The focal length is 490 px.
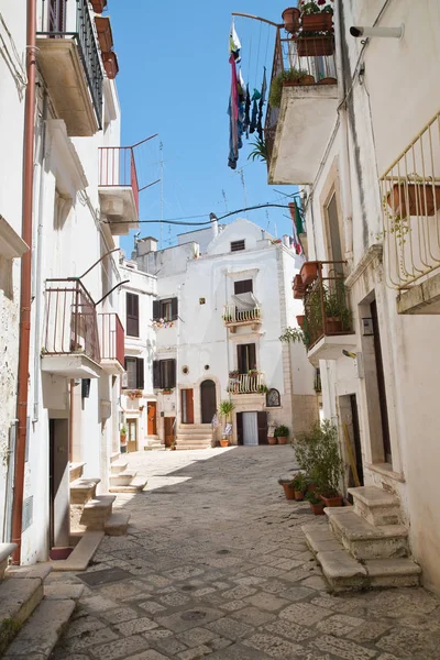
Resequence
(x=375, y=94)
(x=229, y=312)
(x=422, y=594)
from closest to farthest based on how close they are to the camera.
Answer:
(x=422, y=594) → (x=375, y=94) → (x=229, y=312)

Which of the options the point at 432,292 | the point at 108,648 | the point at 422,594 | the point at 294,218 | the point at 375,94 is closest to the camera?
the point at 432,292

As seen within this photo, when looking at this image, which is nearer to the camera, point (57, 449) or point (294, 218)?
point (57, 449)

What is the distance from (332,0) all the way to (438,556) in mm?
7899

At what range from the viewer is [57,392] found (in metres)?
6.71

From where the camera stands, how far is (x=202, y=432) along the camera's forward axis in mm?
27359

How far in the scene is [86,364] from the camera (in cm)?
633

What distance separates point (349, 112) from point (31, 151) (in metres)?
4.32

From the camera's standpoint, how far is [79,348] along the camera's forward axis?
6.57m

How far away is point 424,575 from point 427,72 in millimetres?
4657

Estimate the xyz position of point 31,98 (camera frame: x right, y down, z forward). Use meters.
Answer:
(-2.15, -2.64, 5.61)

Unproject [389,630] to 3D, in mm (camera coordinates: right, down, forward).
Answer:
(1305, 2309, 3773)

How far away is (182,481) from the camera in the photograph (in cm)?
1379

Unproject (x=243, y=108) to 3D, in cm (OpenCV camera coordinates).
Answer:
(48, -446, 990)

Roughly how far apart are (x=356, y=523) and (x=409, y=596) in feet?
3.68

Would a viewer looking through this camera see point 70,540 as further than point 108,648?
Yes

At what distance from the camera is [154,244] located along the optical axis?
35469mm

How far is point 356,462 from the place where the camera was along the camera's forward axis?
26.3 ft

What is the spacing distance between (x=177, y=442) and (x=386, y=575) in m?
23.1

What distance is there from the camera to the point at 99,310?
11250 millimetres

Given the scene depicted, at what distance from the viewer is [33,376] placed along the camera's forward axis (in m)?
5.70

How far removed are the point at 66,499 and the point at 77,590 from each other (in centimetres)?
285

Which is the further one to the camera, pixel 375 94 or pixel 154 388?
pixel 154 388
